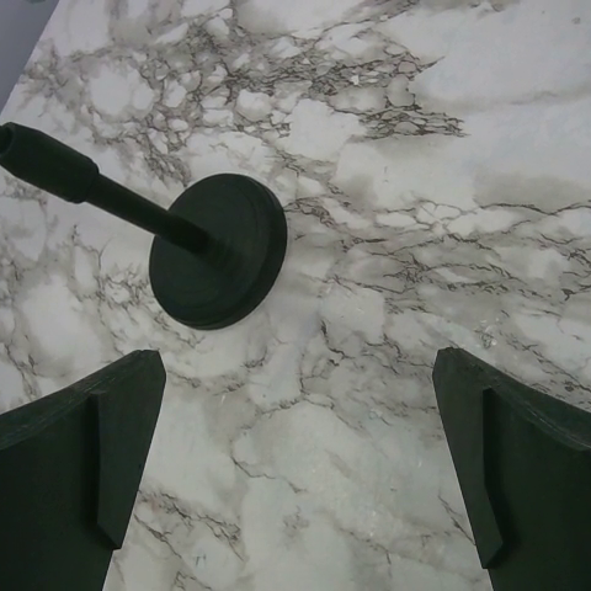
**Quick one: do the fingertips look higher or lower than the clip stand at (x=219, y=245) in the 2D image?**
lower

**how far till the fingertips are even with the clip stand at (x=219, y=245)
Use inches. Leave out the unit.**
5.8

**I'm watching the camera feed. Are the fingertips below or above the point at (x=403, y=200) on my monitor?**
below

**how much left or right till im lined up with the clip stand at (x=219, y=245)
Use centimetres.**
left: 5.6

